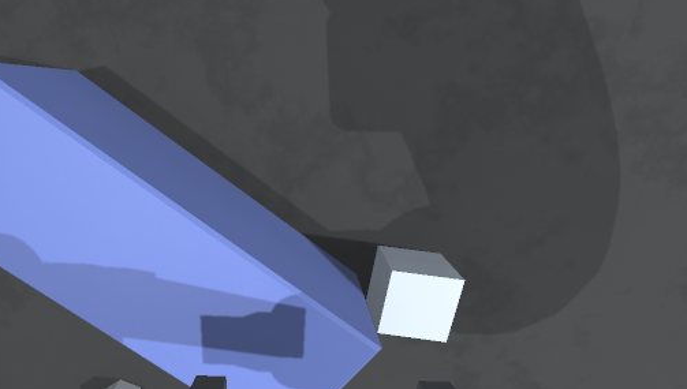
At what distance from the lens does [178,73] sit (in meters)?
0.135

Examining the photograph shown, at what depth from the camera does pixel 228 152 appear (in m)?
0.143

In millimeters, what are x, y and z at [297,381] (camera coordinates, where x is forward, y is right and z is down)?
(111, -14, 52)

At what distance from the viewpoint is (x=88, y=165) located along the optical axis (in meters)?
0.090

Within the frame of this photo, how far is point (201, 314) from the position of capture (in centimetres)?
10.2

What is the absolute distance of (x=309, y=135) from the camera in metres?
0.146

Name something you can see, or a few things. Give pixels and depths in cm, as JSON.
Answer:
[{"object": "cube", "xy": [413, 294], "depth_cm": 13.9}, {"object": "block", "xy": [145, 242], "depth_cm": 9.6}]

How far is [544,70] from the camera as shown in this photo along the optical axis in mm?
152

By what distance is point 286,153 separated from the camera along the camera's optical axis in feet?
0.480

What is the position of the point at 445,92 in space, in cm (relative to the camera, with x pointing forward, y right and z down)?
(14.9, 3.1, -3.3)

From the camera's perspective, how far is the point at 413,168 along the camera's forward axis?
0.154 meters
